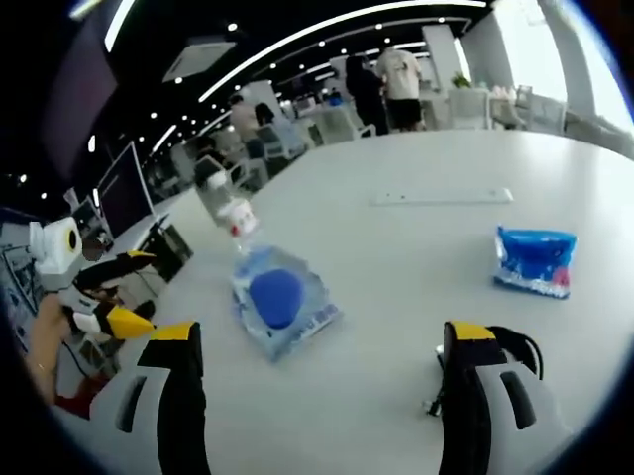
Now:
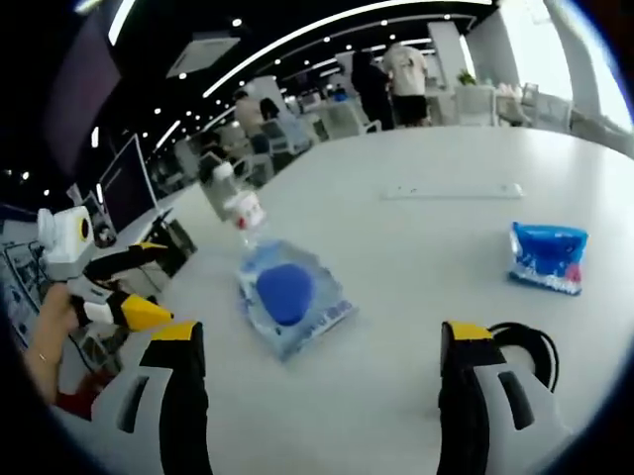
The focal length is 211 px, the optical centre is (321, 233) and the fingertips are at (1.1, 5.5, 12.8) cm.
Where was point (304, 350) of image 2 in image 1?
[294, 352]
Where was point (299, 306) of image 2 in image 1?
[289, 310]
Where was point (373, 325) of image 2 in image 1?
[360, 328]
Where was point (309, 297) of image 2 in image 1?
[298, 301]
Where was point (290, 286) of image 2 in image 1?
[281, 291]
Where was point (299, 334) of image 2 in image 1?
[289, 337]
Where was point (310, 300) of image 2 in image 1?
[299, 304]
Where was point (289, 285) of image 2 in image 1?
[280, 290]
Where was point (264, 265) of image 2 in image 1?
[257, 271]
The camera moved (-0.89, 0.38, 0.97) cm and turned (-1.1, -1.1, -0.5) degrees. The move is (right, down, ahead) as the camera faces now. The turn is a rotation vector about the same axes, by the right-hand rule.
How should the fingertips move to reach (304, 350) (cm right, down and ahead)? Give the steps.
Match in image 1: (294, 352)
Lens distortion: too large to triangulate
Estimated depth ≈ 20.3 cm
Right of the camera ≈ -1.8 cm
Down from the camera ≈ 12.7 cm
From the fingertips = (right, down, depth) − fingertips = (-1.8, 12.7, 20.3) − (1.1, 5.5, 12.8) = (-2.9, 7.2, 7.5) cm
Would the fingertips close on that exact spot? no
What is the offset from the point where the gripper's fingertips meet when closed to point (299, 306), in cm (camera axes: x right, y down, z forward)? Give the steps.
Match in image 1: (289, 310)
Lens distortion: small
Without the rotation = (289, 310) rotated by (1.1, 1.1, 0.5) degrees = (293, 305)
Parallax in x = 293 − 299 = -6 px, too small to triangulate
Estimated depth ≈ 24.3 cm
Right of the camera ≈ -2.6 cm
Down from the camera ≈ 8.8 cm
From the fingertips = (right, down, depth) − fingertips = (-2.6, 8.8, 24.3) − (1.1, 5.5, 12.8) = (-3.7, 3.3, 11.5) cm
Would the fingertips close on that exact spot? no
